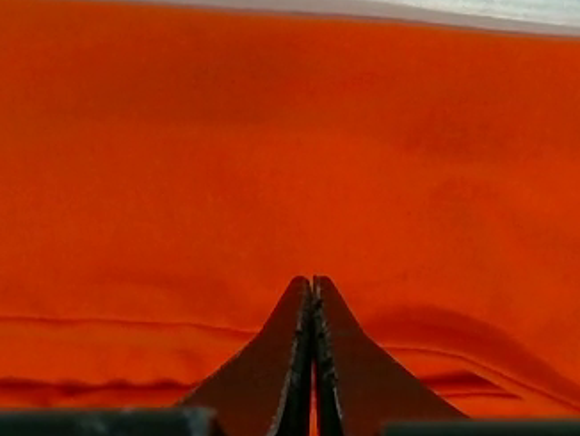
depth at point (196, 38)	18.0 centimetres
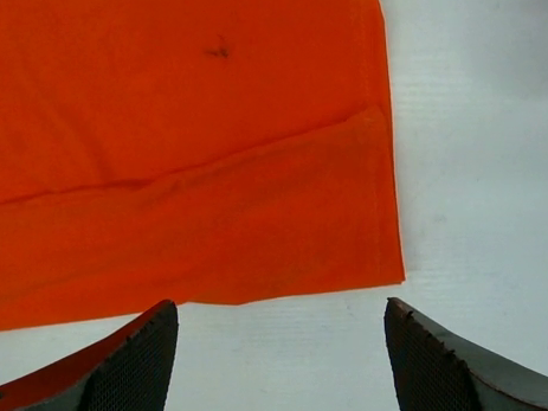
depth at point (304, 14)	27.5 centimetres
